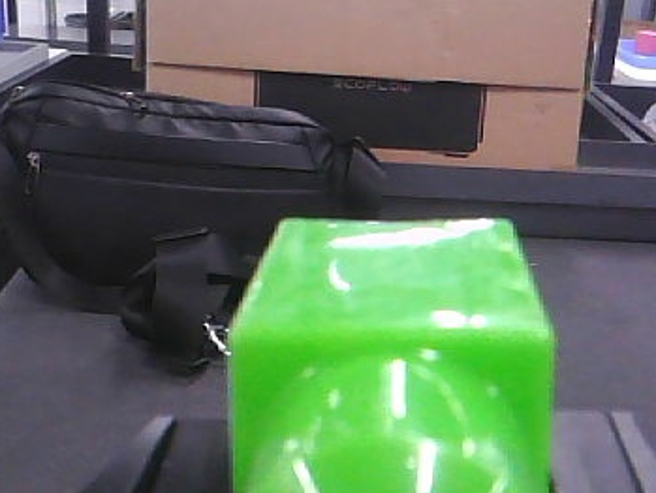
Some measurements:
Operator: Does the spot at [649, 221] appear closer to the camera than the green block near [393, 365] in this picture? Reply YES or NO.
Robot: NO
Operator: How far into the scene is the spot at [485, 339], counting from the camera? Use m.
Robot: Roughly 0.09 m from the viewpoint.
Operator: Work out how far the spot at [143, 302] is from the camera's viewpoint. Use m.
Robot: I'd estimate 0.72 m.
